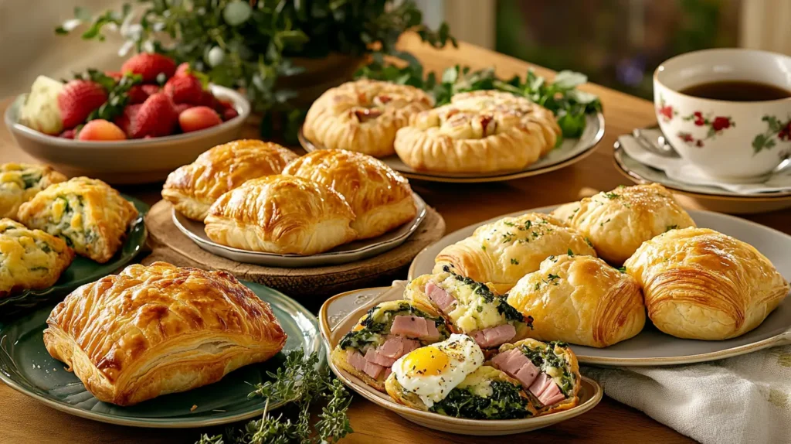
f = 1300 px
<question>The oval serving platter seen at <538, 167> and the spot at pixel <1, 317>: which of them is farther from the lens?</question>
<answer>the oval serving platter seen at <538, 167></answer>
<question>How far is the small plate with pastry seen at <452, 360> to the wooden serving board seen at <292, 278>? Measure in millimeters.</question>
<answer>199 mm</answer>
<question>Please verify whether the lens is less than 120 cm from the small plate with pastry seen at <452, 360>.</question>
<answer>yes</answer>
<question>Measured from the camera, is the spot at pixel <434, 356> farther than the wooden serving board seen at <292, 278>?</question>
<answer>no</answer>
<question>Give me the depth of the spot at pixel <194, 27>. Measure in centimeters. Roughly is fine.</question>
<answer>119 cm</answer>
